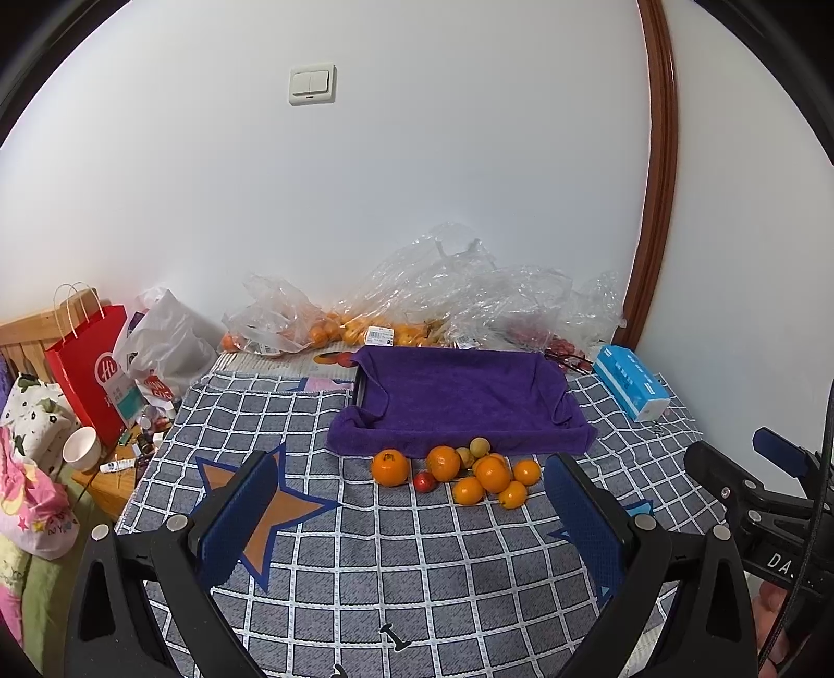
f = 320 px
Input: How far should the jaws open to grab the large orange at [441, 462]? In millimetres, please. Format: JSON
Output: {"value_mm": 37}
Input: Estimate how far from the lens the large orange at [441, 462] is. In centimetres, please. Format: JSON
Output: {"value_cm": 35.0}
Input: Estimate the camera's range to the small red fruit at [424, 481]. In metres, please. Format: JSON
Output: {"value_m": 0.341}
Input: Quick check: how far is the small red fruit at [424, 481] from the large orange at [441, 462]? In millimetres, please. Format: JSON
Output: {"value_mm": 30}
